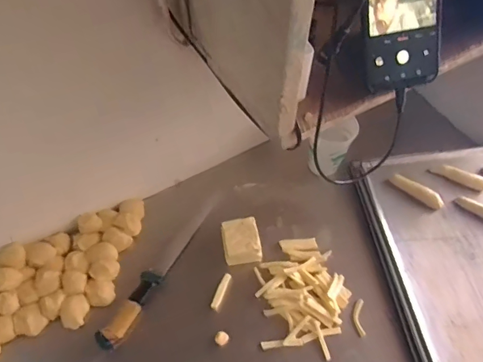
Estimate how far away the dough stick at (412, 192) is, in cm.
69.8
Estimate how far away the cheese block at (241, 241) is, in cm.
66.9
